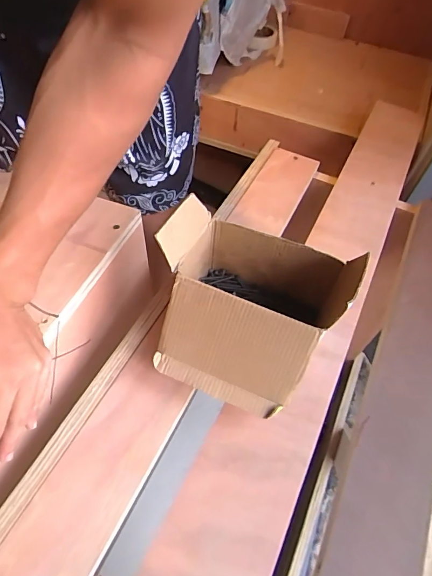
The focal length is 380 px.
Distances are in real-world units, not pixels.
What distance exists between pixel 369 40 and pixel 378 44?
3.1 centimetres

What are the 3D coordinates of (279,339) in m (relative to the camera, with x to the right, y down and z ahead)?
(0.058, 0.048, 0.347)

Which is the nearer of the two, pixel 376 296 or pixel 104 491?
pixel 104 491

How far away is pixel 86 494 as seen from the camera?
333 millimetres

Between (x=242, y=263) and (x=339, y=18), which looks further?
(x=339, y=18)

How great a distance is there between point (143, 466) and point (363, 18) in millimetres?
1279

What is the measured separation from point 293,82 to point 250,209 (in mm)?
550

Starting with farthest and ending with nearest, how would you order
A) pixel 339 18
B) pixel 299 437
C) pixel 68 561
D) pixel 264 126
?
pixel 339 18 > pixel 264 126 > pixel 299 437 > pixel 68 561

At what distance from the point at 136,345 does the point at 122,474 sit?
0.135 m

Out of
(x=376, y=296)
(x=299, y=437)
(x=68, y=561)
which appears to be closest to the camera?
(x=68, y=561)

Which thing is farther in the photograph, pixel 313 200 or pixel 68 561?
pixel 313 200

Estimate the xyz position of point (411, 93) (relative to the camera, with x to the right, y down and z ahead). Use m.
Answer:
(0.478, -0.476, 0.947)

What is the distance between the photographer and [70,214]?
1.055 feet

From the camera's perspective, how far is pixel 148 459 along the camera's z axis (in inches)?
13.97

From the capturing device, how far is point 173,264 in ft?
1.203

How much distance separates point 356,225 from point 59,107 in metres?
0.458

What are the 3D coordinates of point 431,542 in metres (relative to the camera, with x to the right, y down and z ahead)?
(0.184, 0.217, 0.322)

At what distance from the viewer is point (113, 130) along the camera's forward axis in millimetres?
295

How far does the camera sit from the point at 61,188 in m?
0.301

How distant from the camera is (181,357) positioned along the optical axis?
0.378 meters

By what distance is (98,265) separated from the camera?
0.418 meters

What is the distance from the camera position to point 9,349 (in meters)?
0.306

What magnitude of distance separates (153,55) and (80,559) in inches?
15.73
